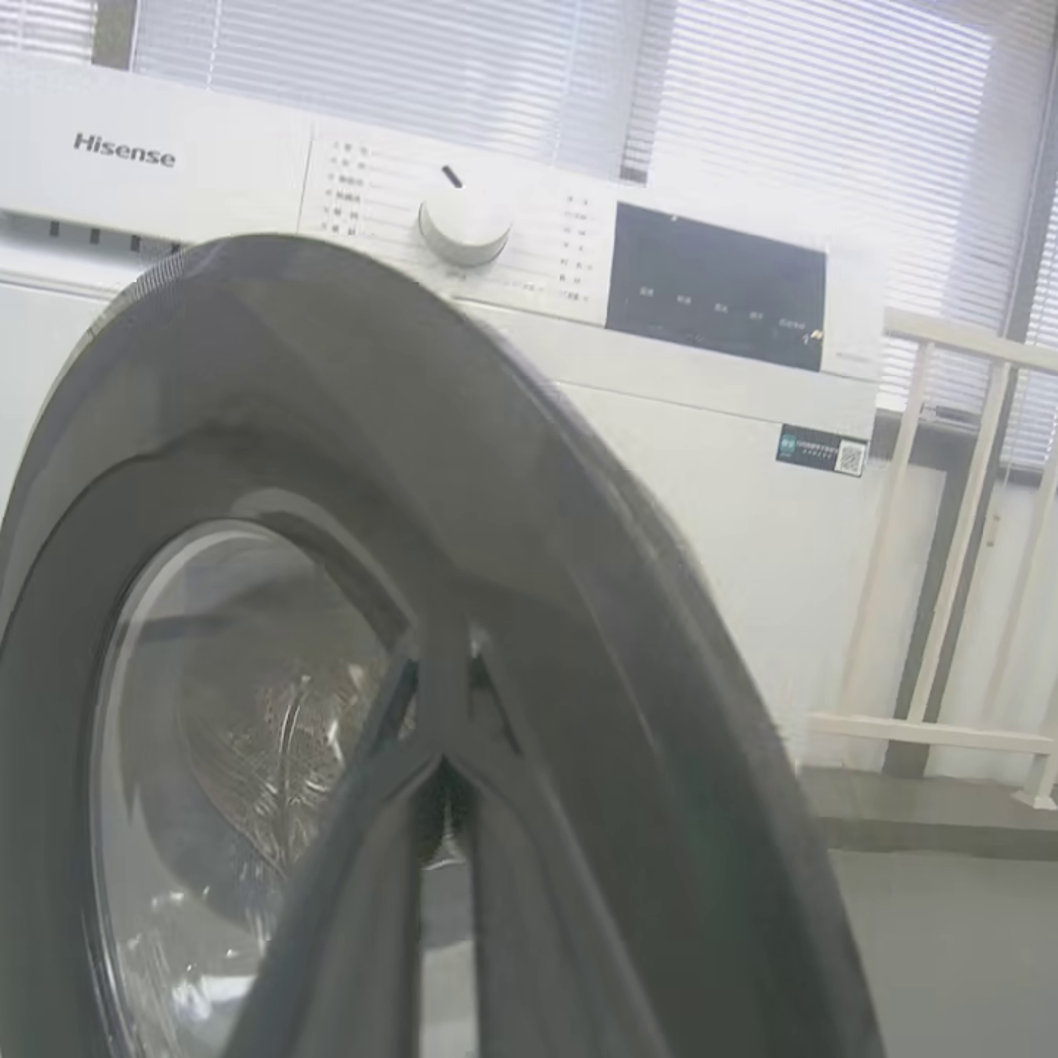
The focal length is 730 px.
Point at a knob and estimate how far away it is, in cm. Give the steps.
Location: (462, 210)
Endpoints: (424, 201), (504, 241)
Span in pixels = sqrt((504 - 424)^2 + (241 - 201)^2) = 89 px
Real span ≈ 5.1 cm
Depth = focal length * real span / span in pixels = 730 * 5.1 / 89 = 41.8 cm
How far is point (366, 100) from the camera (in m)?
1.155
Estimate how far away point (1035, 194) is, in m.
1.317
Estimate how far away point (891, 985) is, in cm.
94.4
